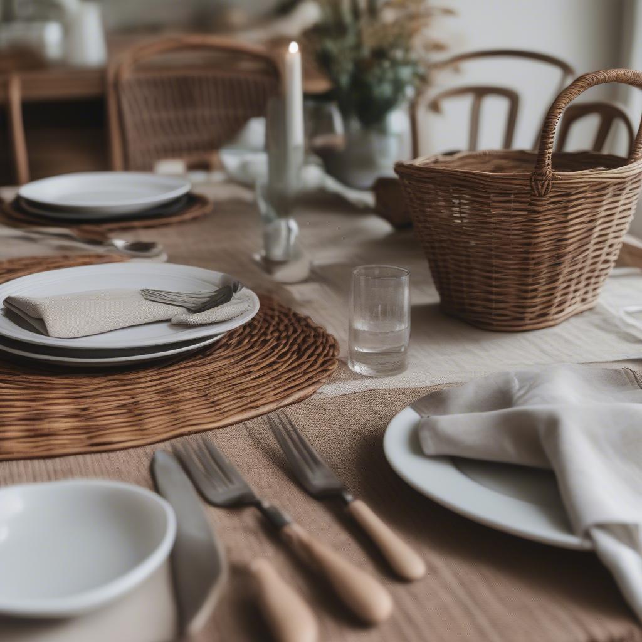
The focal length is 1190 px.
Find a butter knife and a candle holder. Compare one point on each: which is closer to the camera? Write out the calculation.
Butter knife: pixel (190, 546), depth ≈ 72.5 cm
Candle holder: pixel (282, 201), depth ≈ 137.4 cm
Compare the depths: 72.5 < 137.4
Closer to the camera: butter knife
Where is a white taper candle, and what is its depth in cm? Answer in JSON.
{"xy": [293, 96], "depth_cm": 136.3}
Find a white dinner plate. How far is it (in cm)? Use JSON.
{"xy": [481, 488], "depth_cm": 77.0}
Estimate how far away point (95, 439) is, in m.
0.864
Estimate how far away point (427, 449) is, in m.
0.802
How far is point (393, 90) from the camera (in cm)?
164.3
